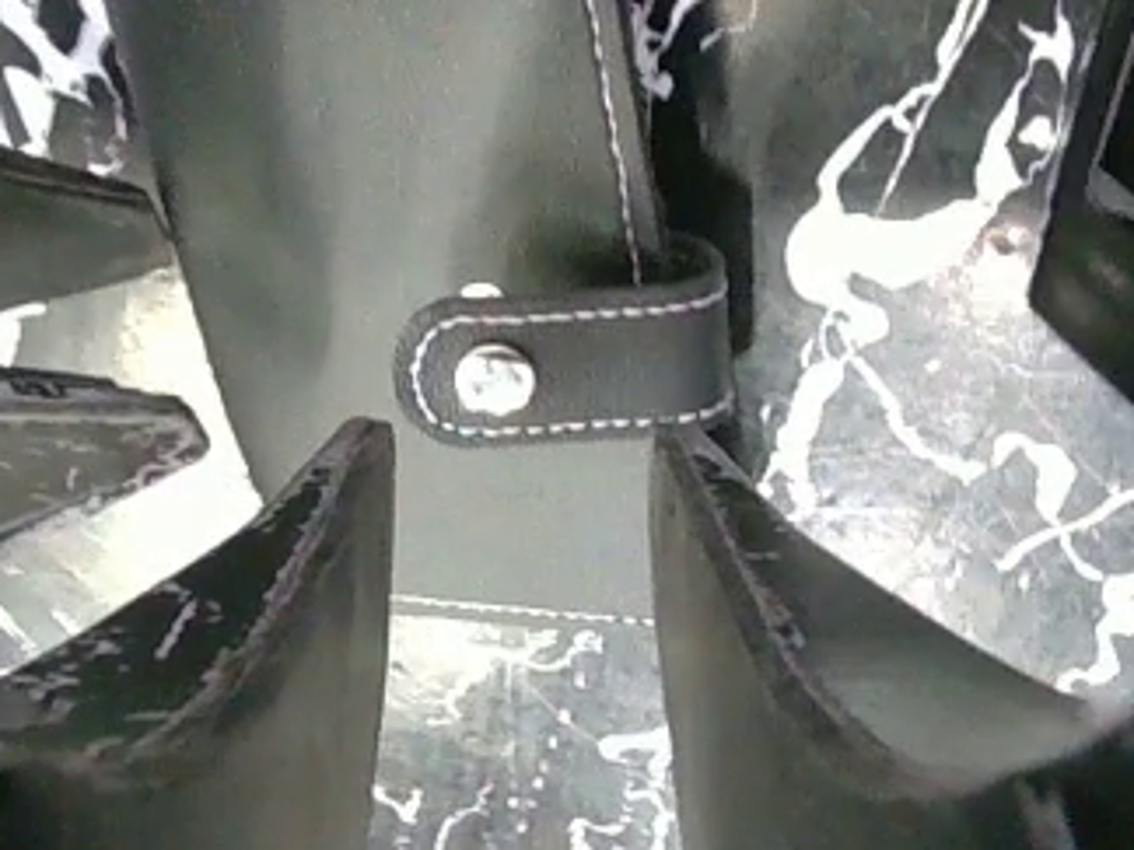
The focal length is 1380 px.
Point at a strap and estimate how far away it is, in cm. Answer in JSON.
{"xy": [624, 358], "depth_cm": 16.5}
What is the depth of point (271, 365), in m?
0.205
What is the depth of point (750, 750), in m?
0.090
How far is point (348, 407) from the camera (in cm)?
20.3
